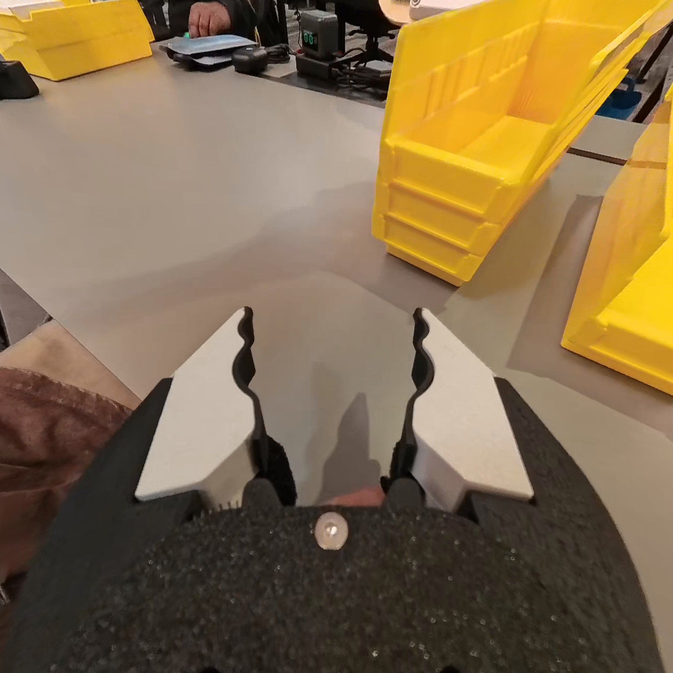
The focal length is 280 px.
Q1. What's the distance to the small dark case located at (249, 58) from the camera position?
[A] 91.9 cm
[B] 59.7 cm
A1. B

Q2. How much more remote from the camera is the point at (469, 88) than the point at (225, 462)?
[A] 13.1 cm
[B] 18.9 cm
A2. B

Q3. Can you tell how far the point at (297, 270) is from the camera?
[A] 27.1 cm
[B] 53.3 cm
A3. A

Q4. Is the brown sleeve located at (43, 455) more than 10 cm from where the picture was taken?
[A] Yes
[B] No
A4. A

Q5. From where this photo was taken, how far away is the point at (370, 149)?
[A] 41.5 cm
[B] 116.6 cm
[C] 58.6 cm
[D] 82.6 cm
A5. A

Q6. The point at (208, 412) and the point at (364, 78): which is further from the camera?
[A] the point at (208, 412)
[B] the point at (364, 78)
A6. B

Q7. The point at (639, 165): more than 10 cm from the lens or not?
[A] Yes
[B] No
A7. A

